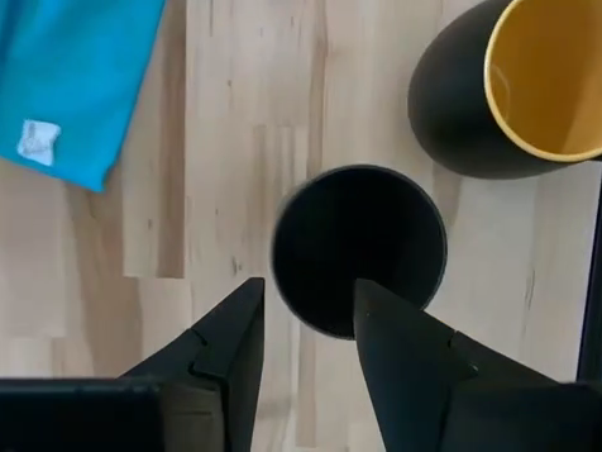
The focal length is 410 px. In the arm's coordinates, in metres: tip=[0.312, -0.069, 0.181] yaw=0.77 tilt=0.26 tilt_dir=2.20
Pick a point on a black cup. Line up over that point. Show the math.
Black cup: at (358, 226)
Where the gripper would land: (283, 230)
Gap right in the picture ~ 0.039 m
Gap up in the picture ~ 0.009 m
Picture right, in the arm's axes = (cos(yaw), sin(yaw)) = (cos(0.77), sin(0.77)) = (0.718, 0.696)
Picture up, in the arm's axes = (-sin(yaw), cos(yaw)) = (-0.696, 0.718)
Move = gap right * picture right + gap up * picture up = 0.039 * (0.718, 0.696) + 0.009 * (-0.696, 0.718) = (0.022, 0.034) m
New position = tip + move = (0.312, -0.069) + (0.022, 0.034) = (0.334, -0.035) m
Length of the move = sqrt(0.022**2 + 0.034**2) = 0.040 m
Lined up before the move (within 0.02 m)? 0.040 >= 0.02, so no
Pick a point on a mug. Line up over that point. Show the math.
Mug: at (538, 74)
Where the gripper would land: (283, 230)
Gap right in the picture ~ 0.155 m
Gap up in the picture ~ 0.101 m
Picture right, in the arm's axes = (cos(yaw), sin(yaw)) = (cos(0.77), sin(0.77)) = (0.718, 0.696)
Picture up, in the arm's axes = (-sin(yaw), cos(yaw)) = (-0.696, 0.718)
Move = gap right * picture right + gap up * picture up = 0.155 * (0.718, 0.696) + 0.101 * (-0.696, 0.718) = (0.041, 0.180) m
New position = tip + move = (0.312, -0.069) + (0.041, 0.180) = (0.353, 0.111) m
Length of the move = sqrt(0.041**2 + 0.180**2) = 0.185 m
Lined up before the move (within 0.02 m)? 0.185 >= 0.02, so no
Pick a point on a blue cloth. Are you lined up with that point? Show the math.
Blue cloth: at (13, 58)
Where the gripper would land: (283, 230)
Gap right in the picture ~ -0.185 m
Gap up in the picture ~ 0.119 m
Picture right, in the arm's axes = (cos(yaw), sin(yaw)) = (cos(0.77), sin(0.77)) = (0.718, 0.696)
Picture up, in the arm's axes = (-sin(yaw), cos(yaw)) = (-0.696, 0.718)
Move = gap right * picture right + gap up * picture up = -0.185 * (0.718, 0.696) + 0.119 * (-0.696, 0.718) = (-0.216, -0.043) m
New position = tip + move = (0.312, -0.069) + (-0.216, -0.043) = (0.096, -0.112) m
Length of the move = sqrt((-0.216)**2 + (-0.043)**2) = 0.220 m
Lined up (within 0.02 m)? 0.220 >= 0.02, so no
